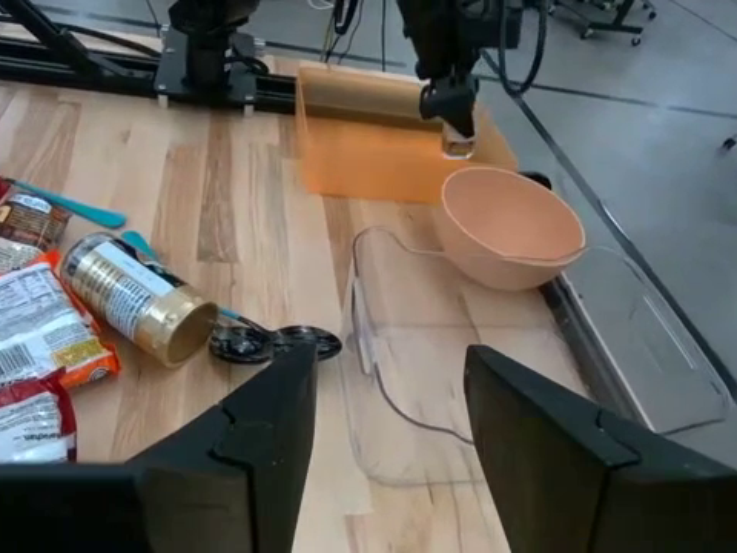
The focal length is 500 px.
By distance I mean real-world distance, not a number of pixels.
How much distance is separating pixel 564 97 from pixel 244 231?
3221 millimetres

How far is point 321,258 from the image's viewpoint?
1.645 feet

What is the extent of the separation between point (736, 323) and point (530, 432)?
2.431 meters

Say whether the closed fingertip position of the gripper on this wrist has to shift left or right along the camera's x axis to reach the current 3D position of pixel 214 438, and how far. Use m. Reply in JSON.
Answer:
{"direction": "left", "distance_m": 0.026}

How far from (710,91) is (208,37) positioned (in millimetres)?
4490

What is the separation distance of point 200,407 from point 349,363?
125 millimetres

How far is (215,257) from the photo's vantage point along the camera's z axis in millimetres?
468

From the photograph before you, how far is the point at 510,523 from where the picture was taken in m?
0.085

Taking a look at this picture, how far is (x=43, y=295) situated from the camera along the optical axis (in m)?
0.351

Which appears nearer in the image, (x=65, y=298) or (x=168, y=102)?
(x=65, y=298)

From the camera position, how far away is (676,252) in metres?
2.286

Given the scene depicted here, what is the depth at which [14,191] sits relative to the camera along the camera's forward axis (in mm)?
421

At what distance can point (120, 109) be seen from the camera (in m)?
0.593

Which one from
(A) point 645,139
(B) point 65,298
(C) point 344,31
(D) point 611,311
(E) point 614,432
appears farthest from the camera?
(A) point 645,139

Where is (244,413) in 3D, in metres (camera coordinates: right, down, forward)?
(-0.018, 0.020, 0.071)

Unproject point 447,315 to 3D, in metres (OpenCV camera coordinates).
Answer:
(0.076, 0.038, 0.489)

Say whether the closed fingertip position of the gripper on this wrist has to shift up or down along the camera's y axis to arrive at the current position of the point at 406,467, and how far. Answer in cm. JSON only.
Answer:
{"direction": "down", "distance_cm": 12.3}

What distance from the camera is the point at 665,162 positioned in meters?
2.898

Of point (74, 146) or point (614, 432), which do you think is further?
point (74, 146)

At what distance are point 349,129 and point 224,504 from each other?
66.6 centimetres

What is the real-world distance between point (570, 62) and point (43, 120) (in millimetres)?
3936

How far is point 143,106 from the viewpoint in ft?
2.000

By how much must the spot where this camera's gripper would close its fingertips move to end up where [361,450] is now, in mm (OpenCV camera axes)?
(-11, 111, 262)

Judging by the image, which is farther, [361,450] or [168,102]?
[168,102]

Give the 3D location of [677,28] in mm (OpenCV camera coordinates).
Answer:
(2985, -2398, 4936)

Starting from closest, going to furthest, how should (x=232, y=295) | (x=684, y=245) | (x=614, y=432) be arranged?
(x=614, y=432) → (x=232, y=295) → (x=684, y=245)

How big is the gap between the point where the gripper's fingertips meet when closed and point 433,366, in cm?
34.3
